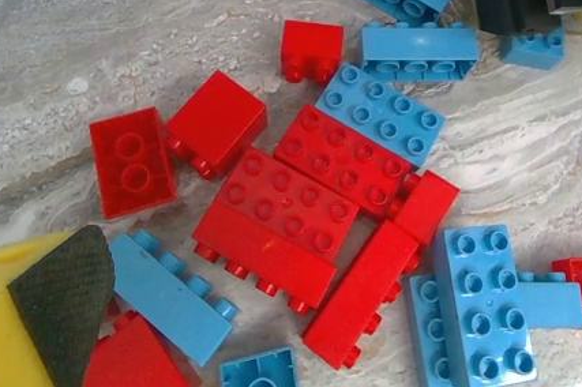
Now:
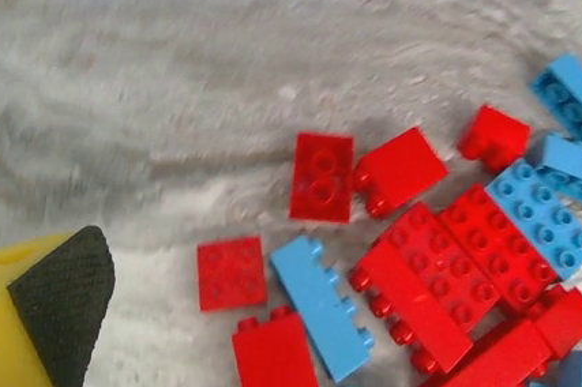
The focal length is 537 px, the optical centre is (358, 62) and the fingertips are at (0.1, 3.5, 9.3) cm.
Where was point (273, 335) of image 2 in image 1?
[120, 348]
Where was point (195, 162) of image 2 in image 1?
out of view
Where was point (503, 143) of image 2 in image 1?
[319, 54]
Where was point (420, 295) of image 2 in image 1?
[267, 243]
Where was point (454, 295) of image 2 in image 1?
[309, 226]
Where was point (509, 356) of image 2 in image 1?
[374, 265]
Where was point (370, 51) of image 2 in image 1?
[159, 7]
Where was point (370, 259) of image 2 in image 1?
[204, 228]
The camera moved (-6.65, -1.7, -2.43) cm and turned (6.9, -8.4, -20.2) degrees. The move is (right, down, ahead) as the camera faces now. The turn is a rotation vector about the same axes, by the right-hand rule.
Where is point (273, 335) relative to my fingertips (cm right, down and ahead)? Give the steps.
In image 1: (120, 348)
Lens distortion: small
Corrected for the turn = (120, 348) rotated by (-6.9, 8.4, 20.2) degrees = (103, 324)
Shift in x = 103 - 273 = -170 px
Pixels from centre = 103 - 358 = -255 px
Depth = (focal length · move right - pixels from centre · move ahead) / shift = (537 · (-6.65) - (-255) · (-2.43)) / (-170) = (-3571.05 - 619.65) / (-170) = -4190.7 / (-170) = 24.7 cm
Right of the camera ≈ -3.9 cm
Down from the camera ≈ 12.8 cm
From the fingertips = (right, down, depth) - fingertips = (-3.9, 12.8, 24.7) - (0.1, 3.5, 9.3) = (-4.0, 9.3, 15.4) cm
Is that point where the fingertips would close? no
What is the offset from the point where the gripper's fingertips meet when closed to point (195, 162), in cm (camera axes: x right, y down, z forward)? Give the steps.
In image 1: out of view, so can't triangulate
Depth by eye ≈ 30.1 cm
Right of the camera = (x - centre x) · depth / focal length = (195 - 358) · 30.1 / 537 = -9.1 cm
Down from the camera = (y - centre y) · depth / focal length = (162 - 62) · 30.1 / 537 = 5.6 cm
From the fingertips = (right, down, depth) - fingertips = (-9.1, 5.6, 30.1) - (0.1, 3.5, 9.3) = (-9.2, 2.1, 20.8) cm
Is that point where the fingertips would close? no
